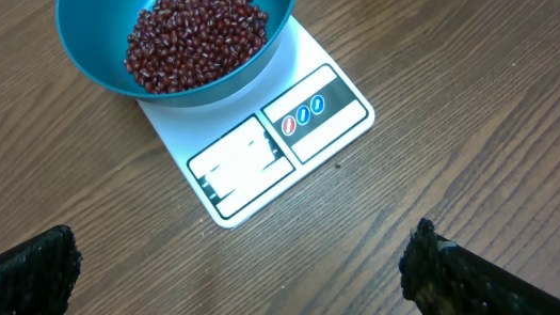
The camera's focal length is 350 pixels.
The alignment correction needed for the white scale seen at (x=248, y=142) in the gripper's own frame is 0.1 cm to the right and 6.2 cm down.
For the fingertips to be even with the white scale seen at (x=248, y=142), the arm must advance 16.9 cm.
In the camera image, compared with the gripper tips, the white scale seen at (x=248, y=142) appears higher.
